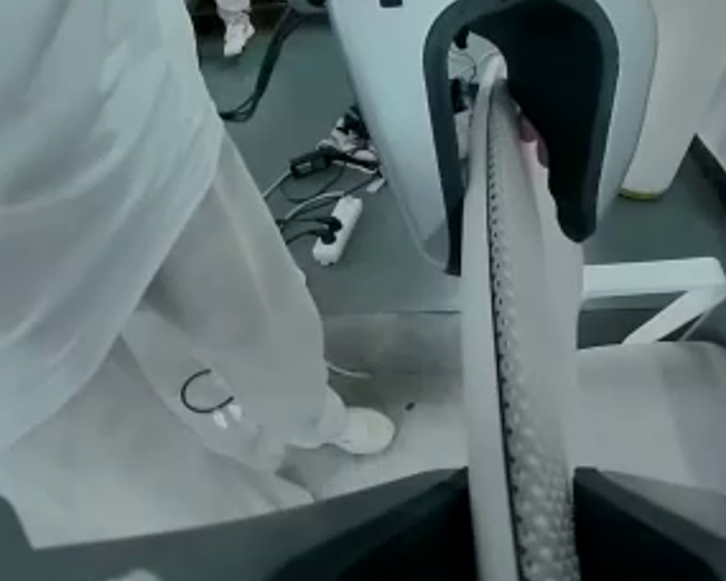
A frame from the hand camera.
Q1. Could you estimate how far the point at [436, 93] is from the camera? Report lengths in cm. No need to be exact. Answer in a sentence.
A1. The estimated depth of the point at [436, 93] from the camera is 10 centimetres.

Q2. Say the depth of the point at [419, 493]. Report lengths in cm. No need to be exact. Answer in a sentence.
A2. Seen from the camera, the point at [419, 493] lies at a depth of 9 centimetres.

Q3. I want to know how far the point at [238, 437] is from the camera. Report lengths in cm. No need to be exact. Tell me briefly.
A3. The depth at the point at [238, 437] is 104 centimetres.

